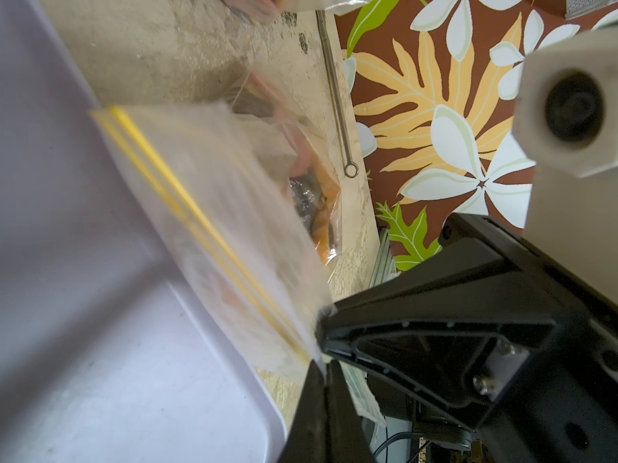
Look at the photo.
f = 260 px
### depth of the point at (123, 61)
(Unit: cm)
about 11.9 centimeters

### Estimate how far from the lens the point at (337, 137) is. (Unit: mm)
about 343 millimeters

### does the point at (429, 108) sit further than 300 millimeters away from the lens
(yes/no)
yes

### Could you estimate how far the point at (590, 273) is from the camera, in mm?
about 85 millimeters

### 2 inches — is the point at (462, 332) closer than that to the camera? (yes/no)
no

